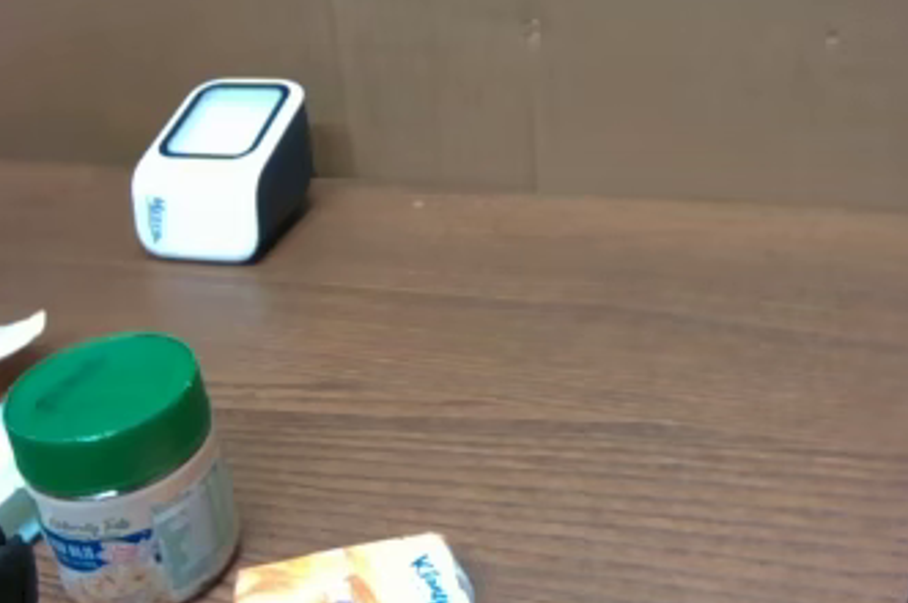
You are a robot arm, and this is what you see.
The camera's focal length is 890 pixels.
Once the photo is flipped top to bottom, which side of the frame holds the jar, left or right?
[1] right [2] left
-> [2] left
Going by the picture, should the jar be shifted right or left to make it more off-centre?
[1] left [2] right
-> [1] left
